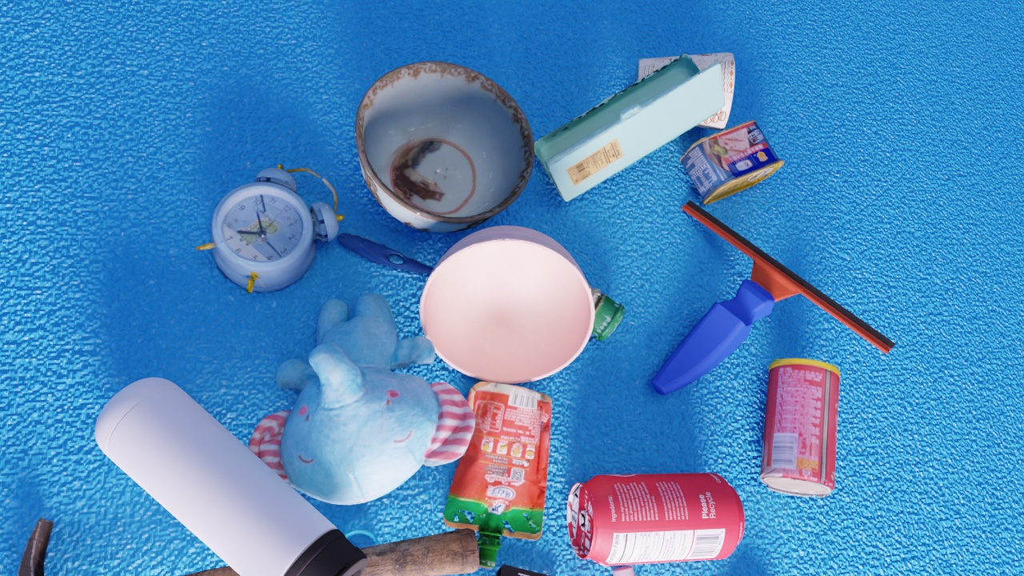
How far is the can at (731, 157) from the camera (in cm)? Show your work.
Edge pixels: (690, 179), (767, 140)
Actual size ≈ 9.4 cm
Size in pixels = √((767 - 690)² + (179 - 140)²) = 86 px
Focal length ≈ 730 px
Depth = focal length × actual size / size in pixels = 730 × 9.4 / 86 = 79.8 cm
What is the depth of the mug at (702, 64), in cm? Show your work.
Edge pixels: (636, 79), (735, 79)
Actual size ≈ 10.9 cm
Size in pixels = 735 - 636 = 99 px
Depth = focal length × actual size / size in pixels = 730 × 10.9 / 99 = 80.4 cm
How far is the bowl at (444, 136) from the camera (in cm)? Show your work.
Edge pixels: (356, 146), (533, 146)
Actual size ≈ 16.4 cm
Size in pixels = 533 - 356 = 177 px
Depth = focal length × actual size / size in pixels = 730 × 16.4 / 177 = 67.6 cm
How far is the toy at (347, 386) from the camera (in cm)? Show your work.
Edge pixels: (319, 313), (466, 451)
Actual size ≈ 16.2 cm
Size in pixels = √((466 - 319)² + (451 - 313)²) = 202 px
Depth = focal length × actual size / size in pixels = 730 × 16.2 / 202 = 58.5 cm
